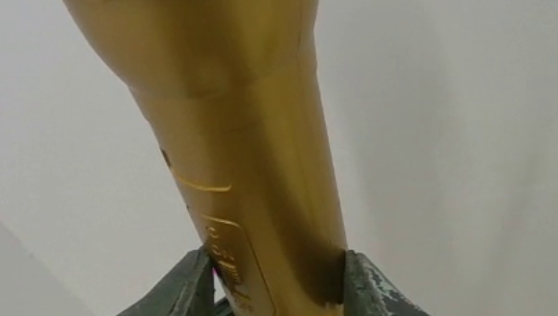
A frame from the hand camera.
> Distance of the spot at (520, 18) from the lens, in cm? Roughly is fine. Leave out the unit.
22
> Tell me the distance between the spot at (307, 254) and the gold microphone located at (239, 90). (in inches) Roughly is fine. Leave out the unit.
2
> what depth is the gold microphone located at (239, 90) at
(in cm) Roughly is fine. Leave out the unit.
10
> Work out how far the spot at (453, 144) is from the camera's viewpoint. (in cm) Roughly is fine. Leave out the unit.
26
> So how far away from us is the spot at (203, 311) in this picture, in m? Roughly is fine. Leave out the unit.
0.12
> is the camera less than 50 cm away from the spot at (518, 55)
yes
